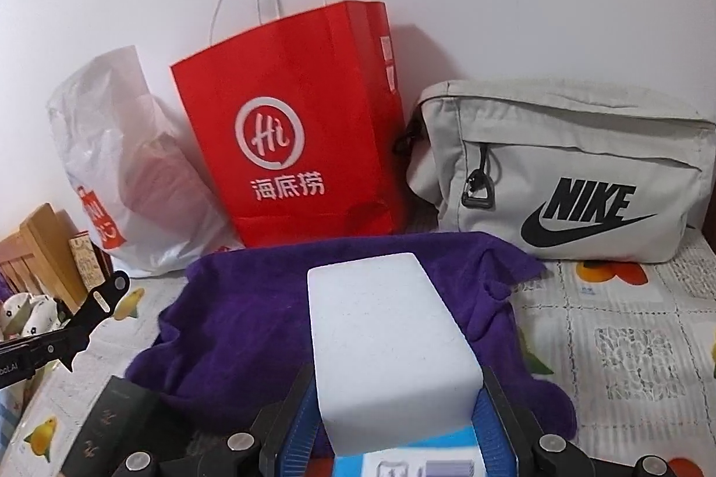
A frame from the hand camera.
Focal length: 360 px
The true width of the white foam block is 4.9 cm.
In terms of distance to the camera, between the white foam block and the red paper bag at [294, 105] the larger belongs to the red paper bag.
